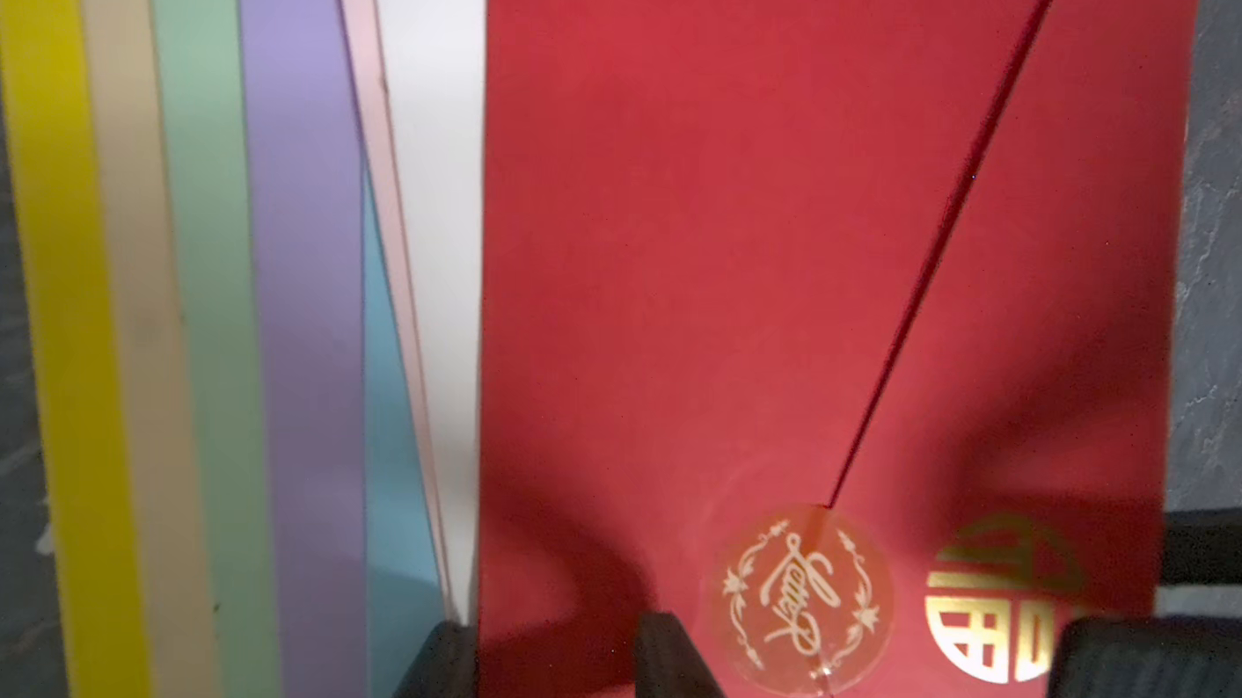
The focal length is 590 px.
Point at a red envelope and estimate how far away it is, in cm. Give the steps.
Pixel: (720, 185)
Opposite edges: (483, 343), (1170, 354)
Apparent size = √((1170 − 483)² + (354 − 343)²) = 687 px
Actual size ≈ 11.1 cm
Distance from the camera = focal length × actual size ÷ apparent size = 590 × 11.1 ÷ 687 = 9.5 cm
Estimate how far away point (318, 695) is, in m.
0.089
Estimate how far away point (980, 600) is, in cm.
9.6
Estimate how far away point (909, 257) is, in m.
0.095
